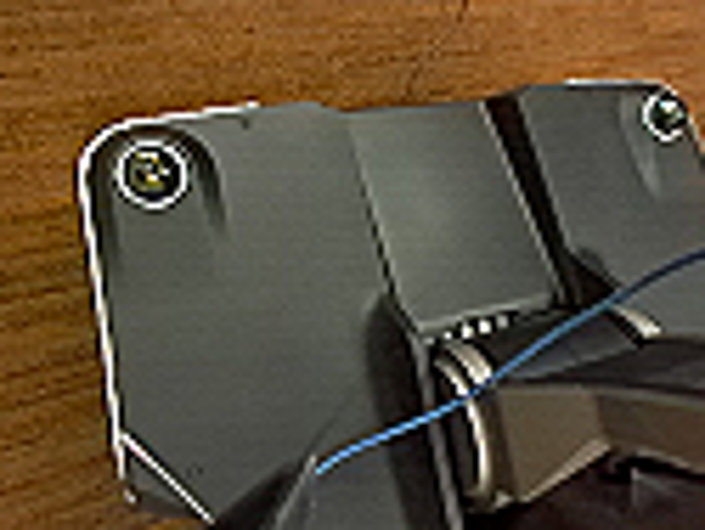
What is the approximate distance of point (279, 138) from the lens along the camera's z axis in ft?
1.488

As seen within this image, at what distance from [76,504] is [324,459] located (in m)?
0.403

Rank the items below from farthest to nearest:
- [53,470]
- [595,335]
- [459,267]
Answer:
[53,470], [459,267], [595,335]

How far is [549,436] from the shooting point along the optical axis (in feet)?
0.985

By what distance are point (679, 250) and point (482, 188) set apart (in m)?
0.229

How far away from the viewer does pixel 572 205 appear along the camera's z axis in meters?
0.509

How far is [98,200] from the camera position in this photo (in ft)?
1.346

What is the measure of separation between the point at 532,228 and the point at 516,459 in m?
0.270

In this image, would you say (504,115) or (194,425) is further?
(504,115)

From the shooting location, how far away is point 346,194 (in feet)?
1.493

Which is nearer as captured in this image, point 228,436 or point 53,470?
point 228,436

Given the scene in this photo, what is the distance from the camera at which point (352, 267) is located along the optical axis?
17.25 inches

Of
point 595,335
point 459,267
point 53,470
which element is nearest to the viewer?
point 595,335

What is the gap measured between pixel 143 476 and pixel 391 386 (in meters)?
0.192

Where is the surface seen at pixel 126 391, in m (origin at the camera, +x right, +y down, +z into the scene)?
(-0.165, 0.094, 0.390)

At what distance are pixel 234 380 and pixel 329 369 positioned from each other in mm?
74

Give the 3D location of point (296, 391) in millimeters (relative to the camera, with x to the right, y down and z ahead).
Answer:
(-44, 100, 405)

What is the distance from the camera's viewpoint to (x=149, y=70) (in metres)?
0.711

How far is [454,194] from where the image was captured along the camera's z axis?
518mm

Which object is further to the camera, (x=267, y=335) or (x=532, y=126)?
(x=532, y=126)

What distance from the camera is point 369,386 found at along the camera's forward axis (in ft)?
1.348

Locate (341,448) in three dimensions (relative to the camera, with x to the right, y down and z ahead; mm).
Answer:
(-8, 141, 395)

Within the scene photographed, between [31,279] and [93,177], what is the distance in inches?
11.23
